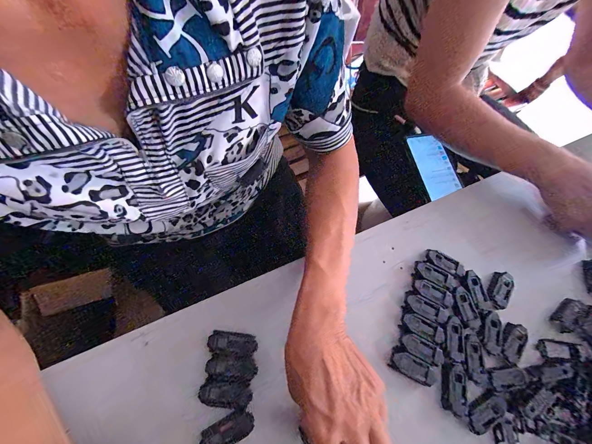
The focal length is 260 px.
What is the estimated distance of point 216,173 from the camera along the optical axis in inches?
9.57

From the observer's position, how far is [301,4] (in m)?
0.17

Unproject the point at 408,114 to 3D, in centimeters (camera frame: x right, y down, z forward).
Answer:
(23.1, -22.1, 52.8)

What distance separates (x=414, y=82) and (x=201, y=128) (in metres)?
0.46

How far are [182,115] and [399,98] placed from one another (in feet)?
1.59

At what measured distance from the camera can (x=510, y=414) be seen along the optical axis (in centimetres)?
27.5

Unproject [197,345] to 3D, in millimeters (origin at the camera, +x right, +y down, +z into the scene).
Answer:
(-110, 138, 288)

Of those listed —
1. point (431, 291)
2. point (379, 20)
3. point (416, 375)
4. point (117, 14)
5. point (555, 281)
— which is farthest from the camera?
point (379, 20)

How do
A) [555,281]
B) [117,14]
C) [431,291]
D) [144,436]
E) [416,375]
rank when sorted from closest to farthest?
1. [117,14]
2. [144,436]
3. [416,375]
4. [431,291]
5. [555,281]

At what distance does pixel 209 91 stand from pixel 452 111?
1.377 feet

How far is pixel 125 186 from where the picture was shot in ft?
0.73

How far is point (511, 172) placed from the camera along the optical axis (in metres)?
0.39

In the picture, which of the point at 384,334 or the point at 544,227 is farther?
the point at 544,227

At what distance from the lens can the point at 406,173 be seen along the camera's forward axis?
0.55m

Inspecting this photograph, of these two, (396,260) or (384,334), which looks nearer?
(384,334)

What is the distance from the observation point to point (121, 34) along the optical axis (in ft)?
0.48

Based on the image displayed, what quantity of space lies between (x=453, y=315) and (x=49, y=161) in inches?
16.26

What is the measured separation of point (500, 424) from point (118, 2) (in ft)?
1.55

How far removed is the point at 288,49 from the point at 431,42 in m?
0.37

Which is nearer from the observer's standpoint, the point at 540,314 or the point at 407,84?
the point at 540,314

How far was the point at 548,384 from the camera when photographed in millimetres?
284

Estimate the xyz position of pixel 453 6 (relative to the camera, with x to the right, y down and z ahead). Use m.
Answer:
(0.227, -0.312, 0.370)

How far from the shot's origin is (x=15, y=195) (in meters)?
0.17
